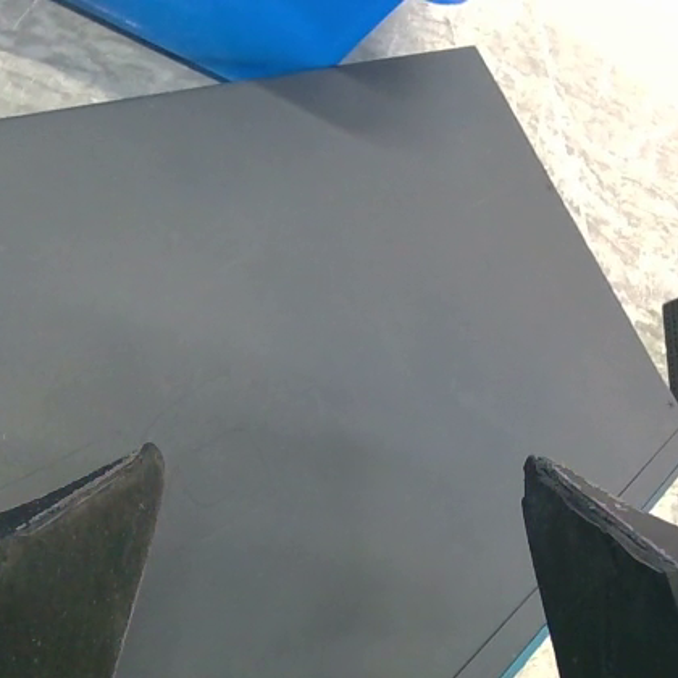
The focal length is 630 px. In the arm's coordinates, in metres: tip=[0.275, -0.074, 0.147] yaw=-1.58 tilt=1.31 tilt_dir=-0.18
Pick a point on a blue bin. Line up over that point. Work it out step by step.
Blue bin: pixel (233, 39)
Spot straight below the gripper: (208, 522)
Gap right in the image ≈ -0.013 m (as if seen from straight overhead; perspective puts the point's pixel right of the landing spot)
Gap up in the image ≈ 0.228 m
Image right, in the arm's axes = (cos(yaw), sin(yaw)) = (cos(-1.58), sin(-1.58)) = (-0.009, -1.000)
Image up, in the arm's axes = (-sin(yaw), cos(yaw)) = (1.000, -0.009)
Move = gap right · image right + gap up · image up = -0.013 · (-0.009, -1.000) + 0.228 · (1.000, -0.009) = (0.228, 0.011) m
Target = tip + move = (0.275, -0.074) + (0.228, 0.011) = (0.503, -0.063) m
Distance to move = √(0.228² + 0.011²) = 0.228 m
Lined up to begin with (within 0.02 m)? 0.228 ≥ 0.02, so no
